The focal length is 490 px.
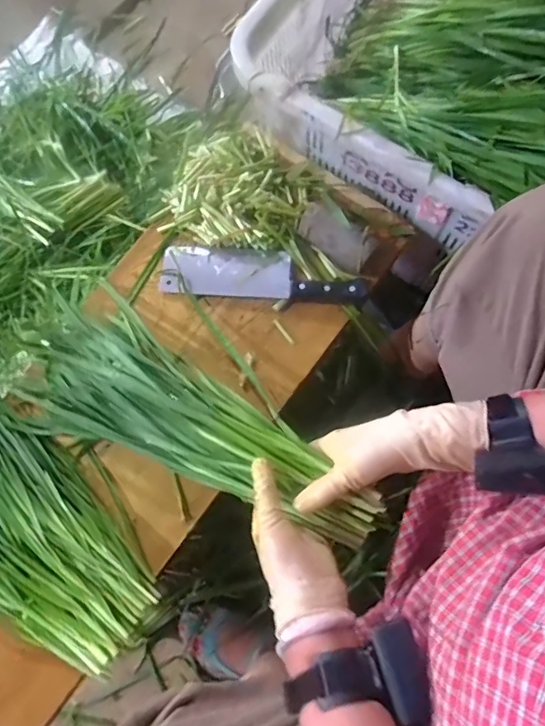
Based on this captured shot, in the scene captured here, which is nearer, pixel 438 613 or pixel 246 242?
pixel 438 613

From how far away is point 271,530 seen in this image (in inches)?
17.55

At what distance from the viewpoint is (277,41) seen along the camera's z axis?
0.728 m

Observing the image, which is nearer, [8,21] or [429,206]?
[429,206]

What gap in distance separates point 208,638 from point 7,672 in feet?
0.946

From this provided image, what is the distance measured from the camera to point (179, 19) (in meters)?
1.205

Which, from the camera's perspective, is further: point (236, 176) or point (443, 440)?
point (236, 176)

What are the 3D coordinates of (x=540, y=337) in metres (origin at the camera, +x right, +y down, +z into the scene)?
(0.243, -0.024, 0.444)

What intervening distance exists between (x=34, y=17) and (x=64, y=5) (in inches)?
3.15

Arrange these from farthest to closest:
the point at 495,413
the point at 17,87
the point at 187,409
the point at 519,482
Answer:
the point at 17,87
the point at 187,409
the point at 495,413
the point at 519,482

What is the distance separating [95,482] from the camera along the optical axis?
24.23 inches

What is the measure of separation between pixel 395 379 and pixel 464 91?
1.333ft

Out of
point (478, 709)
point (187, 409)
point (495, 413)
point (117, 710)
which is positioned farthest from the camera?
point (117, 710)

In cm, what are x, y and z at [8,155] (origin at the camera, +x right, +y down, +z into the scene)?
(-51.5, -40.5, 95.5)

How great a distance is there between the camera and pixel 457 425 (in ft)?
1.381

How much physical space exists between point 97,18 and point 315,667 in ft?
4.634

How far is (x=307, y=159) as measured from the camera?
727 millimetres

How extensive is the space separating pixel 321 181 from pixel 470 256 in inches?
11.32

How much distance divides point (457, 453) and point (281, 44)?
2.154 ft

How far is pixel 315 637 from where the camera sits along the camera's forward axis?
39.2 cm

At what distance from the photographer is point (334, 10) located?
83.0 centimetres

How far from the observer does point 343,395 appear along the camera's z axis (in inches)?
31.67

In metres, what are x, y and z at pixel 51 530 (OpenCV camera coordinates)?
(-0.248, 0.189, 0.550)
